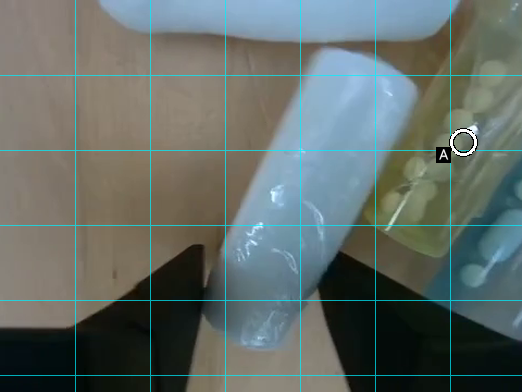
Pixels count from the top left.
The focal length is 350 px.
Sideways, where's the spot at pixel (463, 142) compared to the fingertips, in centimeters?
4.8cm right
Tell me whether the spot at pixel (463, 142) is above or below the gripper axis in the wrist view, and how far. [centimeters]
3.9cm up
